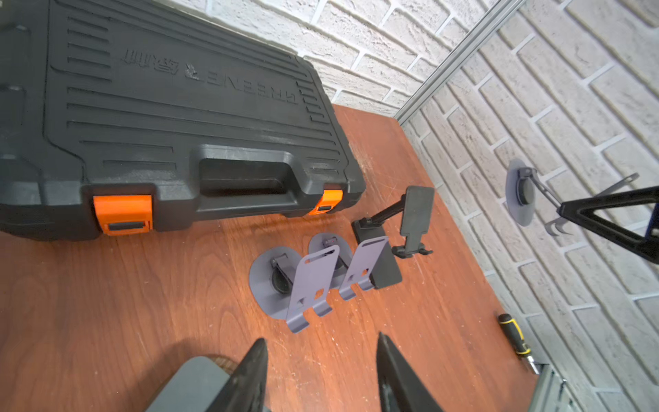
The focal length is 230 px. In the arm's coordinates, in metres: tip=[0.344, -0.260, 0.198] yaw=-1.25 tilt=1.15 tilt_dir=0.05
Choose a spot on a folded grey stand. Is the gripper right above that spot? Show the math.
Folded grey stand: at (193, 385)
Spot straight below the gripper: (228, 368)
Offset right in the picture ≈ -0.030 m
Offset up in the picture ≈ -0.013 m
Picture right, in the arm's axes = (cos(yaw), sin(yaw)) = (cos(-1.25), sin(-1.25)) = (0.315, -0.949)
Picture up, in the arm's axes = (-sin(yaw), cos(yaw)) = (0.949, 0.315)
Move = offset right × picture right + offset up × picture up = -0.030 × (0.315, -0.949) + (-0.013) × (0.949, 0.315) = (-0.022, 0.024) m
New position = tip + move = (0.344, -0.260) + (-0.022, 0.024) = (0.322, -0.236) m
Length of the move = √((-0.022)² + 0.024²) = 0.033 m
Lined up (within 0.02 m)? 0.033 ≥ 0.02, so no
